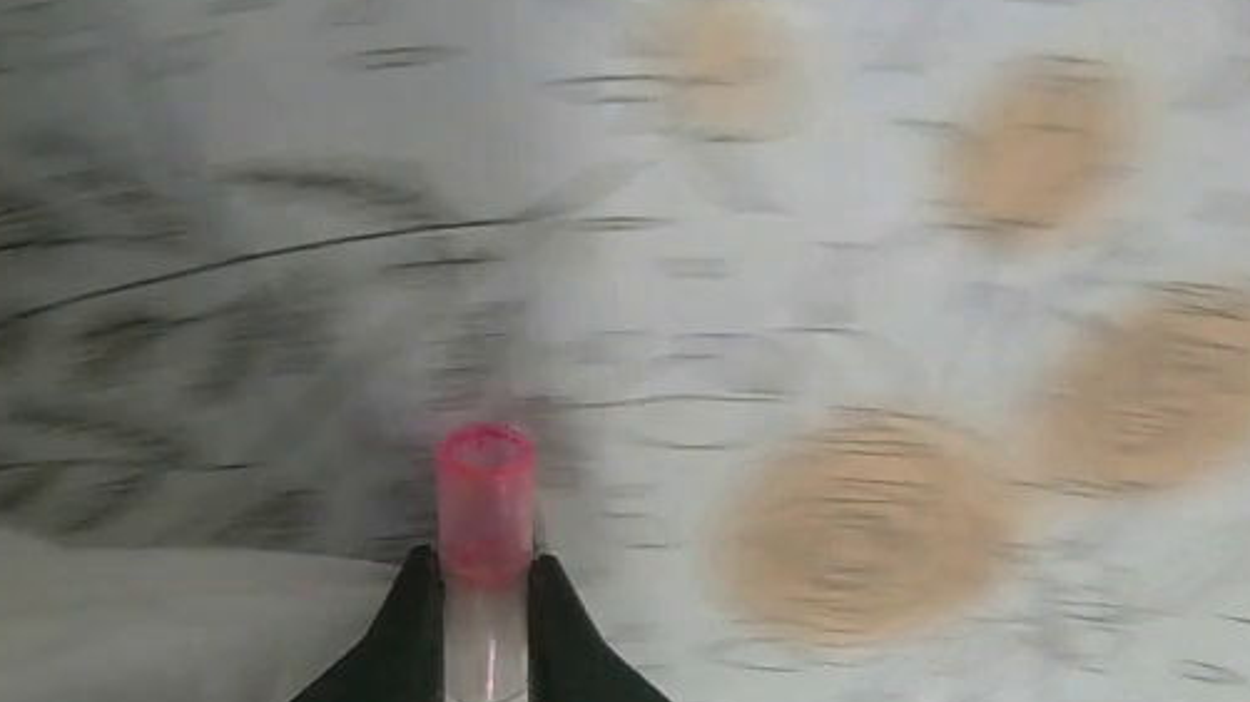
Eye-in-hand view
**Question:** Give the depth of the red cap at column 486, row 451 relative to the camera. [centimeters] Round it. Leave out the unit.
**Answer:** 14

